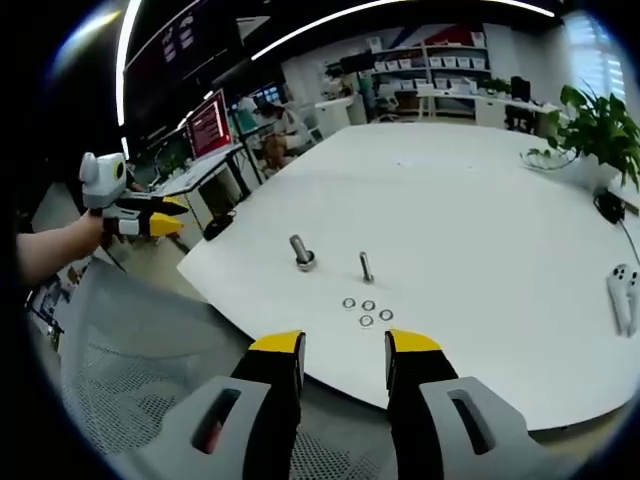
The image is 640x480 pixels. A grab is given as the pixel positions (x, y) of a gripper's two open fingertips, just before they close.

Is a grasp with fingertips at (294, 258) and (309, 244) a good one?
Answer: Yes

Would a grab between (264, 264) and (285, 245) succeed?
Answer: No

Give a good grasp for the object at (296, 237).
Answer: [[290, 261], [311, 241]]

